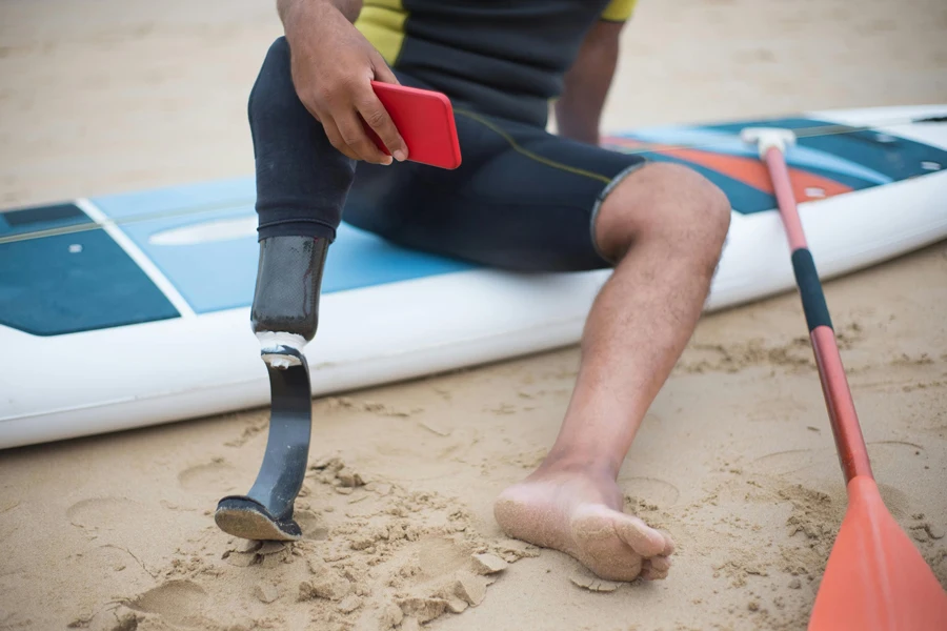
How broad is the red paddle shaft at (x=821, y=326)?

0.03 metres

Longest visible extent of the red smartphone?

0.14 metres

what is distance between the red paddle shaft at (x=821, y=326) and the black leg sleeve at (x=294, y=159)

0.77 metres

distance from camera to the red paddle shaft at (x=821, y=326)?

1.84 metres

